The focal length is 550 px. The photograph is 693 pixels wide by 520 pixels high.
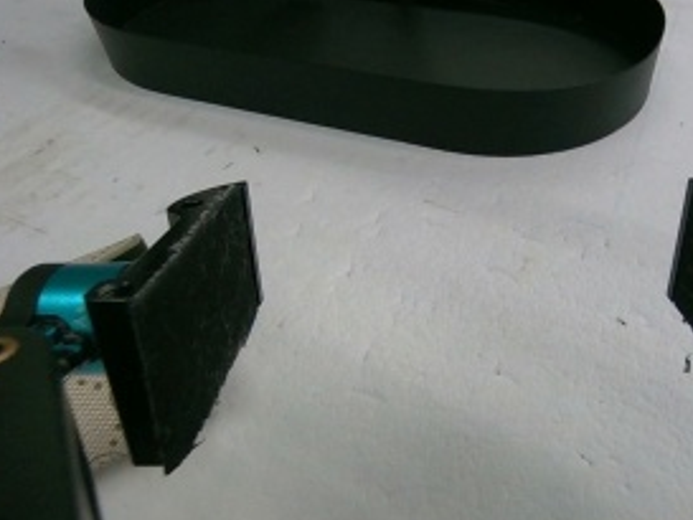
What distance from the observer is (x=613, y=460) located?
0.129m

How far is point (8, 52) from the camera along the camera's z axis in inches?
12.87

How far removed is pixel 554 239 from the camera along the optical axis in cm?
18.2

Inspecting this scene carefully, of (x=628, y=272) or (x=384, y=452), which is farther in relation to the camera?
(x=628, y=272)

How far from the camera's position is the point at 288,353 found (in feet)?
0.537

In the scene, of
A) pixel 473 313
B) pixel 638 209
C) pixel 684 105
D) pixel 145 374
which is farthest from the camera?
pixel 684 105

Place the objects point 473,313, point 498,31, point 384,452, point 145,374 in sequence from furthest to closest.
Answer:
point 498,31 > point 473,313 > point 384,452 > point 145,374

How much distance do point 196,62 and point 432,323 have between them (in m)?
0.164

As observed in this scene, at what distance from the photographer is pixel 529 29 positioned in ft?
0.975

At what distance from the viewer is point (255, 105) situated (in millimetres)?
254

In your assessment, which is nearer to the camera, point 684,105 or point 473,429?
point 473,429

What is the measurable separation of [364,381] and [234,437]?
36 millimetres

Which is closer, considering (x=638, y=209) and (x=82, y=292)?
(x=82, y=292)

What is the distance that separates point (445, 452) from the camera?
0.137 metres

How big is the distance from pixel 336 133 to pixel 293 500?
154 millimetres

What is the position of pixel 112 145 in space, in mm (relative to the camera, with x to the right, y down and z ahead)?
(-98, -49, 249)

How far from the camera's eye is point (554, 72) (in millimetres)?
261

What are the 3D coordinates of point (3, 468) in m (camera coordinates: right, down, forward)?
(-0.030, 0.019, 0.054)

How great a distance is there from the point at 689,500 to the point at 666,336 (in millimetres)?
48

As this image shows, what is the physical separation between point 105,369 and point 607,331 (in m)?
0.133

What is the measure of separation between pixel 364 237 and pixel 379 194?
0.024 meters

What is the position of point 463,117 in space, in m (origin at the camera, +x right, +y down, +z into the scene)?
(0.046, -0.055, 0.209)

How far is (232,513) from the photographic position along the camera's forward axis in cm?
13.4
